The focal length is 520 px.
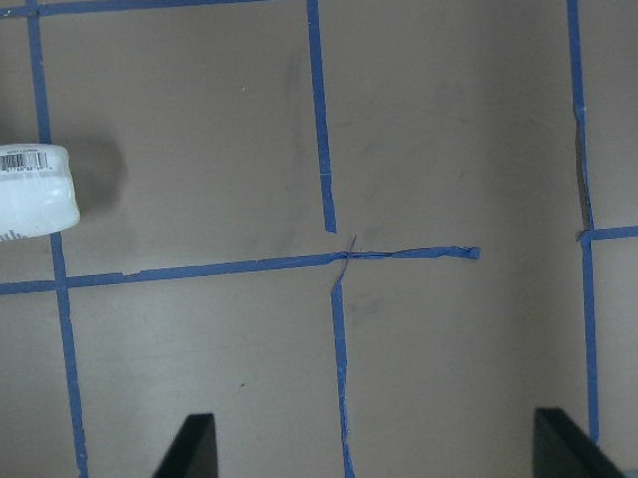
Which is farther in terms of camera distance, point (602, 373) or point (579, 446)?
point (602, 373)

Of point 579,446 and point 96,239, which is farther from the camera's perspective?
point 96,239

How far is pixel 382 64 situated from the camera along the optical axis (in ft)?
1.516

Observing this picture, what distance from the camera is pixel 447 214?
1.552ft

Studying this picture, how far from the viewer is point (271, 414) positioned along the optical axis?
482 mm

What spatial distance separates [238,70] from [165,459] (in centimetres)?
39.4

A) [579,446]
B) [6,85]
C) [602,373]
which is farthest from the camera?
[602,373]

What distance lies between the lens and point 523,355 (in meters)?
0.484

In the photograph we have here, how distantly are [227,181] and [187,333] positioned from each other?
142mm

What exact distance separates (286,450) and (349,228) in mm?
214

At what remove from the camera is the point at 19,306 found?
0.468m

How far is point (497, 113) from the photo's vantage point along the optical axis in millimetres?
468

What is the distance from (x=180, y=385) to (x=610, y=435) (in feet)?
1.342

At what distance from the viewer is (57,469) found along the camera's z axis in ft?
1.573

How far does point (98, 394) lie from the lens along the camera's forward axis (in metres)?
0.476

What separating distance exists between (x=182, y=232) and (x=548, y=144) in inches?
13.44

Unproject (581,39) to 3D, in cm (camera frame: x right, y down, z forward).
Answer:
(23.8, -18.1, 46.5)

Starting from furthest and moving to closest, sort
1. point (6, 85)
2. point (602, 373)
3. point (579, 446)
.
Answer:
1. point (602, 373)
2. point (6, 85)
3. point (579, 446)

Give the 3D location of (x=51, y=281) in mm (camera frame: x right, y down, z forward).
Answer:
(-237, 37, 468)

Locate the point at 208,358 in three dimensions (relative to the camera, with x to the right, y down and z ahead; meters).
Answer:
(-0.100, 0.108, 0.476)

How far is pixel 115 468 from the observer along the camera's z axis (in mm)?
481

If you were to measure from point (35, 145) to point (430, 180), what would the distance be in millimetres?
329

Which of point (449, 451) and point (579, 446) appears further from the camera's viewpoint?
point (449, 451)
